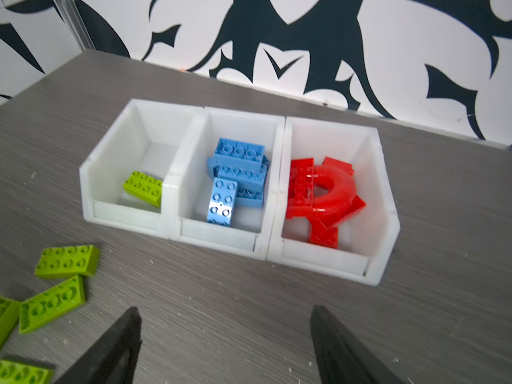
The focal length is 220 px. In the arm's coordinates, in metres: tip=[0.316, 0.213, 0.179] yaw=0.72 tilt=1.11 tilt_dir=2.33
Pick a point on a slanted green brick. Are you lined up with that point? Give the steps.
Slanted green brick: at (62, 298)
Spot straight below the gripper: (237, 345)
Offset right in the picture ≈ -0.203 m
Offset up in the picture ≈ 0.045 m
Picture right, in the arm's axes = (cos(yaw), sin(yaw)) = (cos(0.72), sin(0.72)) = (0.752, 0.659)
Picture up, in the arm's axes = (-sin(yaw), cos(yaw)) = (-0.659, 0.752)
Move = offset right × picture right + offset up × picture up = -0.203 × (0.752, 0.659) + 0.045 × (-0.659, 0.752) = (-0.182, -0.100) m
New position = tip + move = (0.316, 0.213) + (-0.182, -0.100) = (0.134, 0.113) m
Length of the move = √((-0.182)² + (-0.100)²) = 0.208 m
Lined up (within 0.02 m)? 0.208 ≥ 0.02, so no
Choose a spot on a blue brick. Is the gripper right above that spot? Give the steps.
Blue brick: at (225, 187)
Spot straight below the gripper: (237, 345)
Offset right in the picture ≈ -0.009 m
Offset up in the picture ≈ 0.158 m
Picture right, in the arm's axes = (cos(yaw), sin(yaw)) = (cos(0.72), sin(0.72)) = (0.752, 0.659)
Picture up, in the arm's axes = (-sin(yaw), cos(yaw)) = (-0.659, 0.752)
Move = offset right × picture right + offset up × picture up = -0.009 × (0.752, 0.659) + 0.158 × (-0.659, 0.752) = (-0.111, 0.113) m
New position = tip + move = (0.316, 0.213) + (-0.111, 0.113) = (0.205, 0.326) m
Length of the move = √((-0.111)² + 0.113²) = 0.158 m
Lined up (within 0.02 m)? 0.158 ≥ 0.02, so no
